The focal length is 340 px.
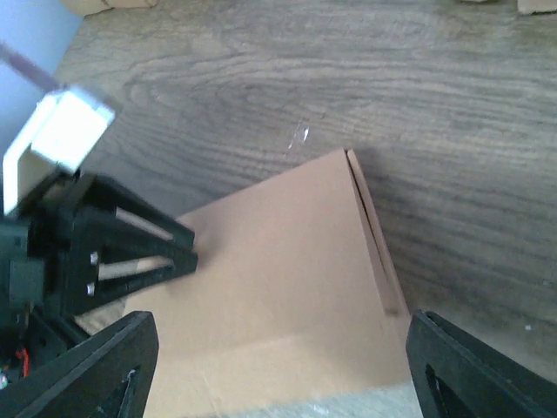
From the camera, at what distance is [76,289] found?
190mm

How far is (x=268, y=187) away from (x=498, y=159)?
0.531ft

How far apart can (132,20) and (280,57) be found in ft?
0.972

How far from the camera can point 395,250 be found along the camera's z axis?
24.2cm

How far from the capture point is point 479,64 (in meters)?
0.254

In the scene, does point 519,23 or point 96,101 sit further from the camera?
point 519,23

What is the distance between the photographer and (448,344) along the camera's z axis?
0.074 meters

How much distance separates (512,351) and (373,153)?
0.523ft

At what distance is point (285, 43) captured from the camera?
349 millimetres

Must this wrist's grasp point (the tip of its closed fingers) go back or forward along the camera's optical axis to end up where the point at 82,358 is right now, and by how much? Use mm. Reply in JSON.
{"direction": "back", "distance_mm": 29}

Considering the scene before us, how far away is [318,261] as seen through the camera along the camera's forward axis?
202mm

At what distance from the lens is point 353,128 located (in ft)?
0.936

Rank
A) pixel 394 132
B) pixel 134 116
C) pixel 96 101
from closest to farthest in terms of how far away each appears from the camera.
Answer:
pixel 96 101
pixel 394 132
pixel 134 116

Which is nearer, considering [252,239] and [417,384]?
[417,384]

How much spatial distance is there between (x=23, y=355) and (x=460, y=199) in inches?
17.86

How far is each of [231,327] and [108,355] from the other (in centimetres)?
14.4

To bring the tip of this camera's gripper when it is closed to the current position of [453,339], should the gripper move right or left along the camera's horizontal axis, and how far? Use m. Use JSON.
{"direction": "right", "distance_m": 0.038}

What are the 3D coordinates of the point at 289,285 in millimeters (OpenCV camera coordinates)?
(8, 46, 204)

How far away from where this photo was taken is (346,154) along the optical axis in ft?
0.811

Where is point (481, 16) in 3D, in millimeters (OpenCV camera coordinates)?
(161, -152, 265)

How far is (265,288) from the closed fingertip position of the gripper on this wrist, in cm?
11.7

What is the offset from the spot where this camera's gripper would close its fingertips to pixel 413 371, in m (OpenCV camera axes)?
(0.037, 0.012, 0.000)

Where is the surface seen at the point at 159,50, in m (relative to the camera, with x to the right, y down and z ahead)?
(-0.155, -0.210, 0.446)

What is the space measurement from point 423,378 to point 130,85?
48.0 centimetres

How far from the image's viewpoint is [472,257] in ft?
0.721

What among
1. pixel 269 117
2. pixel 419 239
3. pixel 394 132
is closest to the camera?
pixel 419 239

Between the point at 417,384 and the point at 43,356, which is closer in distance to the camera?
the point at 417,384
